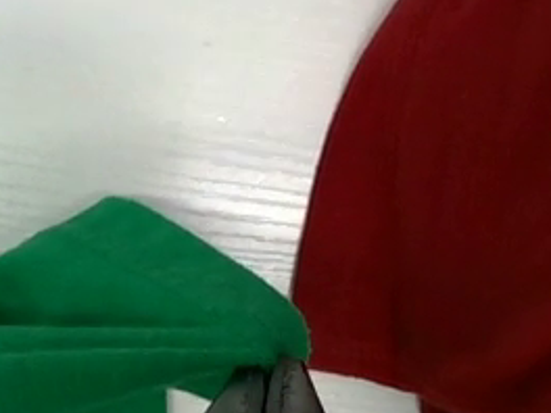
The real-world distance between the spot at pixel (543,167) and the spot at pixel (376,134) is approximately 2.2 inches.
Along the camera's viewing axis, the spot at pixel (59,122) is 8.8 inches out.
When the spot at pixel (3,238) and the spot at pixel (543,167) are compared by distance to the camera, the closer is the spot at pixel (543,167).
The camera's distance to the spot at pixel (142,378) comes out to 7.9 inches.
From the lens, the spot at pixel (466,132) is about 7.8 inches away.
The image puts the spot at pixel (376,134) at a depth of 8.8 inches.
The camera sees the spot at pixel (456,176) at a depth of 7.9 inches.
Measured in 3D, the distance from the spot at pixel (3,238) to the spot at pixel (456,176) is 4.7 inches.
